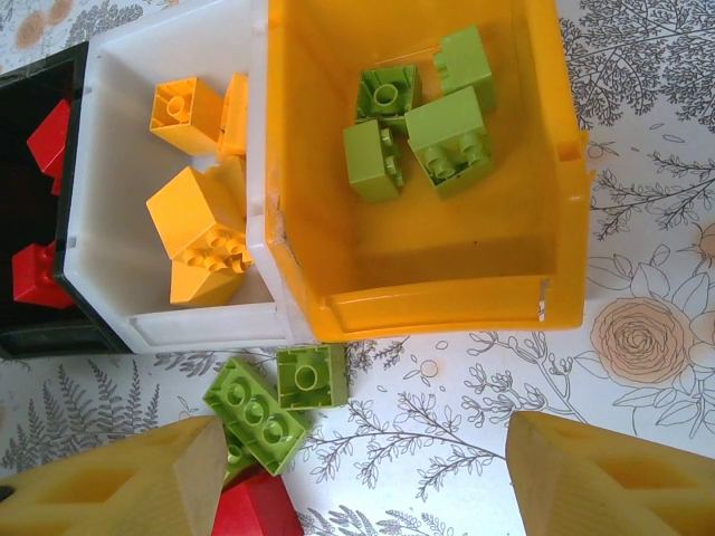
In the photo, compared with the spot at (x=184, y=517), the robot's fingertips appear higher.
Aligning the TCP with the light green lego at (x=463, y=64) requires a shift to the right.
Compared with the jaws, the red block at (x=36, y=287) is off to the left.
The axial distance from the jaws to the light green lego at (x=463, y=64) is 165 mm.
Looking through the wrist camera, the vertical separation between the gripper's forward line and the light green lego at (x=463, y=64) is 72 mm up.
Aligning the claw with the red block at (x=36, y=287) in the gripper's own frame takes 198 mm left and 50 mm down.
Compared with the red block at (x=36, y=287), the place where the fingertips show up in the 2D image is lower.
